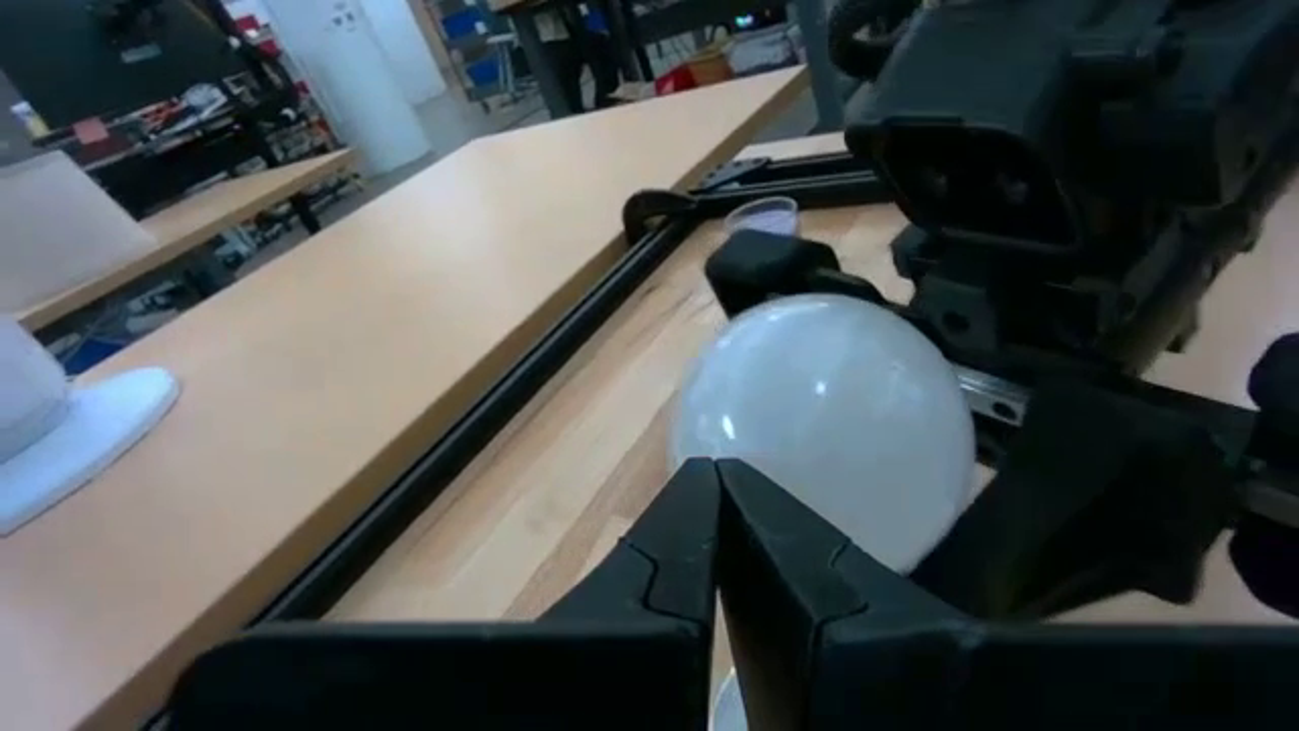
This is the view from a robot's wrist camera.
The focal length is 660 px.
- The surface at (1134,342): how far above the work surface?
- Its height is 11.2 centimetres.
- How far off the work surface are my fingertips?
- I'd estimate 14.8 centimetres.
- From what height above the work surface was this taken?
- It's 22.5 centimetres up.
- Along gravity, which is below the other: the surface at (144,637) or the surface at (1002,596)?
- The surface at (144,637) is lower.
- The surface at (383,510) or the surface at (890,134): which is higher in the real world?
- The surface at (890,134) is higher.
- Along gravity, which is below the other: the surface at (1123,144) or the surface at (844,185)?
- It's the surface at (844,185).
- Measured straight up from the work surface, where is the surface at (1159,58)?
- Its height is 18.0 centimetres.
